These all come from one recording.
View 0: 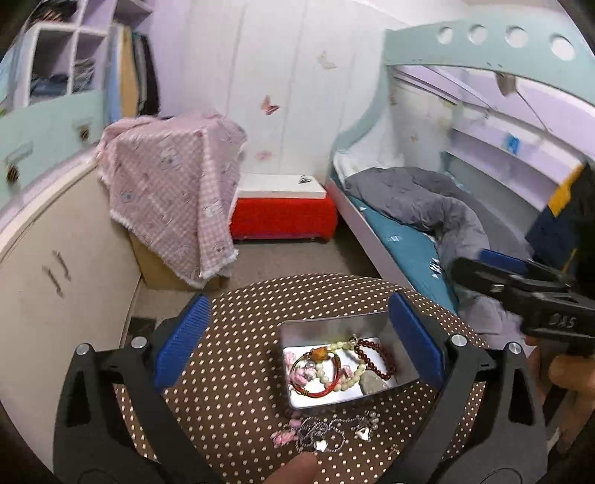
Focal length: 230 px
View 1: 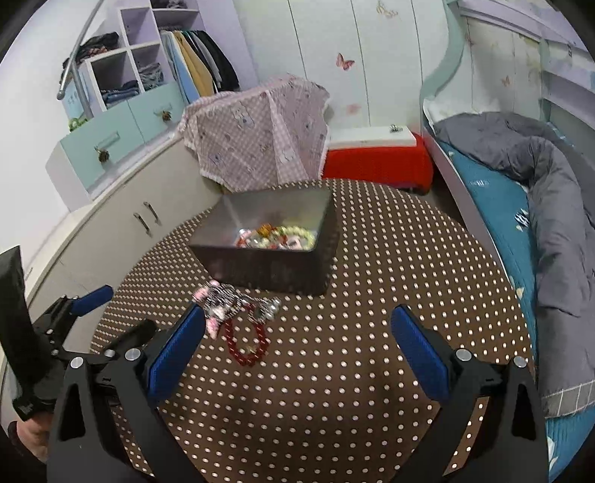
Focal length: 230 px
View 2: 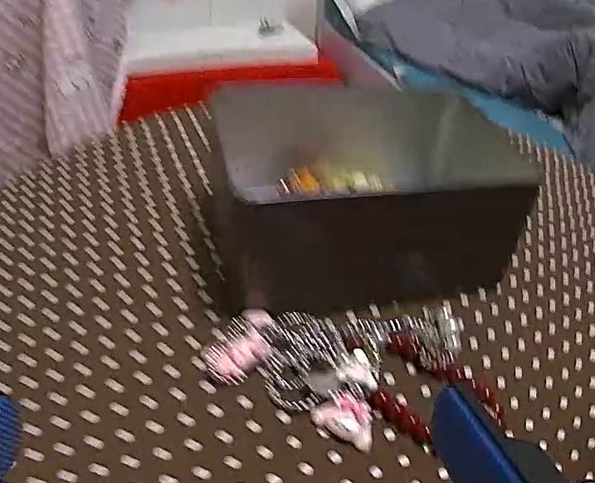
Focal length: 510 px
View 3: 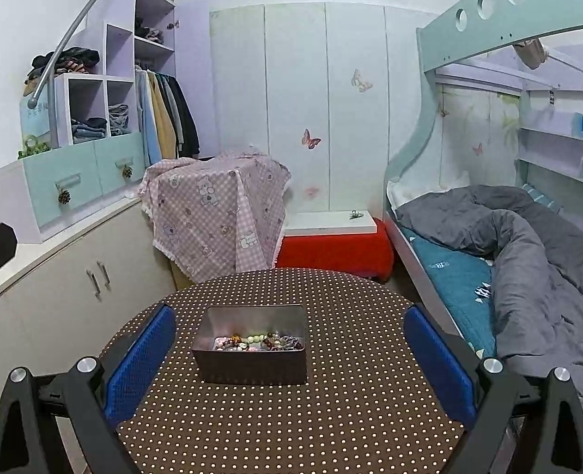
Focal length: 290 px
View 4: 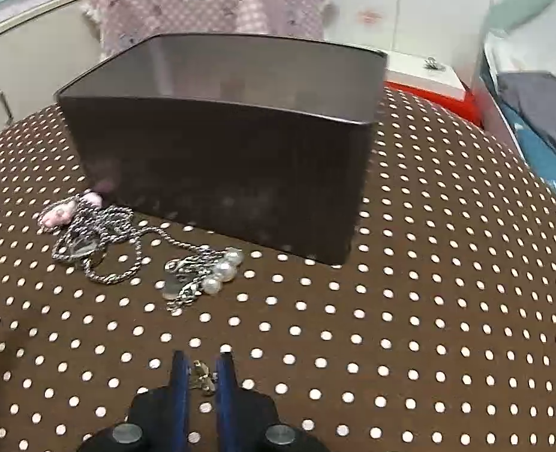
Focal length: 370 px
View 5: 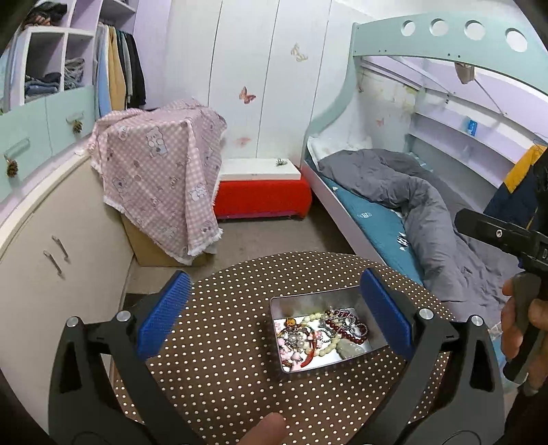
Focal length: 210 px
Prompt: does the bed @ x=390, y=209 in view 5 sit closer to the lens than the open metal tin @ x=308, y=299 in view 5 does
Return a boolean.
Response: false

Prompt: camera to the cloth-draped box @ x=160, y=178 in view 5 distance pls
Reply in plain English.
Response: The cloth-draped box @ x=160, y=178 in view 5 is at a depth of 79.7 cm.

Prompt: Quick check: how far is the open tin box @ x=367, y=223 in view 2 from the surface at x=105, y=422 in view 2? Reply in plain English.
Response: The 3D distance between the open tin box @ x=367, y=223 in view 2 and the surface at x=105, y=422 in view 2 comes to 12.6 cm.

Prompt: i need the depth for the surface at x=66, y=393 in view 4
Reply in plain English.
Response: The estimated depth of the surface at x=66, y=393 in view 4 from the camera is 10.9 cm.

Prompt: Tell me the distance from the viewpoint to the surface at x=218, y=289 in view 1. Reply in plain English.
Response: The estimated depth of the surface at x=218, y=289 in view 1 from the camera is 25.7 cm.

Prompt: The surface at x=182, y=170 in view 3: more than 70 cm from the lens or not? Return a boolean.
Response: true

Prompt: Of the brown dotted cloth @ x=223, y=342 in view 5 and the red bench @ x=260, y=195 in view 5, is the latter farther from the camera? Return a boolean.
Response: true

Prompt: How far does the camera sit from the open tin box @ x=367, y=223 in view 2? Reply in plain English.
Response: As far as I can tell, the open tin box @ x=367, y=223 in view 2 is 19.9 cm from the camera.

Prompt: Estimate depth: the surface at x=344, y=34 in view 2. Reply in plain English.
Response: From the lens, the surface at x=344, y=34 in view 2 is about 150.4 cm away.

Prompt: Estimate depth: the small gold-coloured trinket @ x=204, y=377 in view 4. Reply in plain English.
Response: The range from the camera to the small gold-coloured trinket @ x=204, y=377 in view 4 is 12.0 cm.

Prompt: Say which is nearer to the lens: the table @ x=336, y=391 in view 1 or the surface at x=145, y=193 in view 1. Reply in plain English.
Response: Between the table @ x=336, y=391 in view 1 and the surface at x=145, y=193 in view 1, the one closer to the camera is the table @ x=336, y=391 in view 1.

